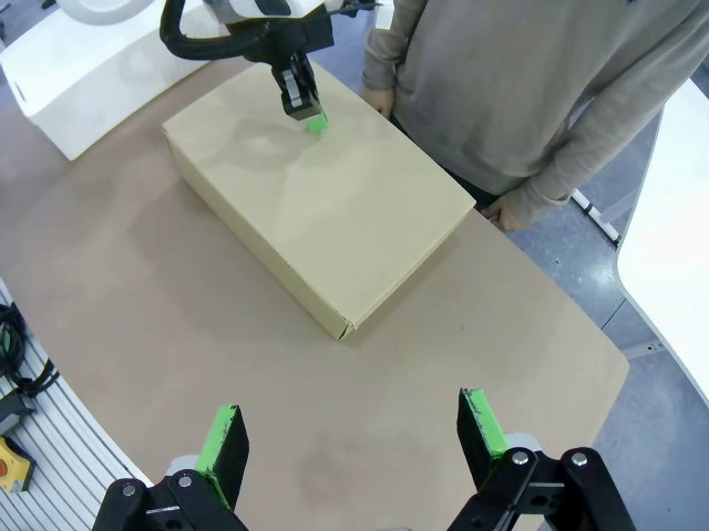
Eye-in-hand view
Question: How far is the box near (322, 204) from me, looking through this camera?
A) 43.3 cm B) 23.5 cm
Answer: A

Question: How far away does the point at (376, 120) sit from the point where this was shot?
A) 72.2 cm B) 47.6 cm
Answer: B

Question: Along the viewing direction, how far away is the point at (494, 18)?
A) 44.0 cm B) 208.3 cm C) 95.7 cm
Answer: A

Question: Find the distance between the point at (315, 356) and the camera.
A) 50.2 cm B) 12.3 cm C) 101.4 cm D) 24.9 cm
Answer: A

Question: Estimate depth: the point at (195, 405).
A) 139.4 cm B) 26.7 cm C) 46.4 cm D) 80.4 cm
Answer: C

